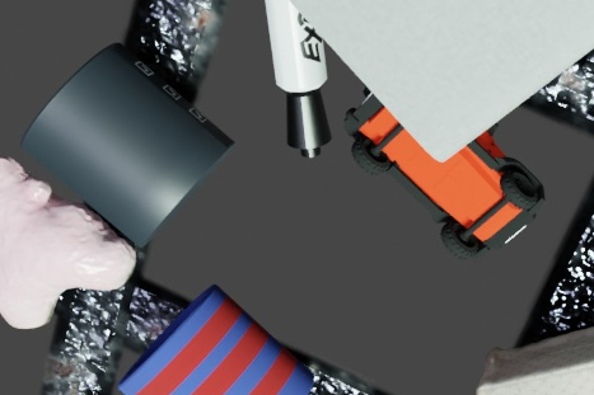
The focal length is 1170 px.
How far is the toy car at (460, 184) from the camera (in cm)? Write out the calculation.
Edge pixels: (367, 92), (516, 235)
Real span ≈ 9.9 cm
Span in pixels = √((516 − 367)² + (235 − 92)²) = 207 px
Depth = focal length × real span ÷ span in pixels = 1170 × 9.9 ÷ 207 = 56.0 cm
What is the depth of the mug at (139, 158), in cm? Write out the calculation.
Edge pixels: (60, 88), (185, 197)
Real span ≈ 8.6 cm
Span in pixels = √((185 − 60)² + (197 − 88)²) = 166 px
Depth = focal length × real span ÷ span in pixels = 1170 × 8.6 ÷ 166 = 60.6 cm
